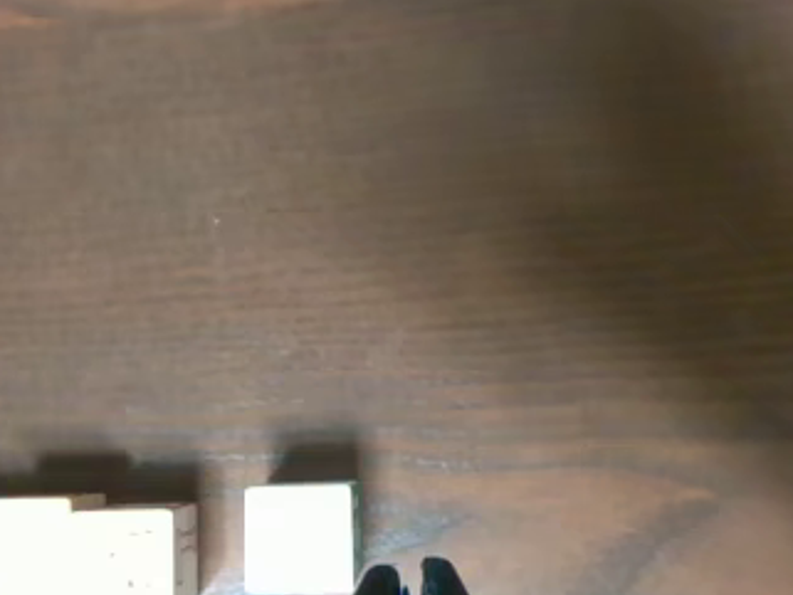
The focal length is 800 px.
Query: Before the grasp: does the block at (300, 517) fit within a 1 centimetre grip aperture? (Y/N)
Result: N
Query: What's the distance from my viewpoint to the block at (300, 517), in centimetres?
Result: Somewhere near 22.6 centimetres.
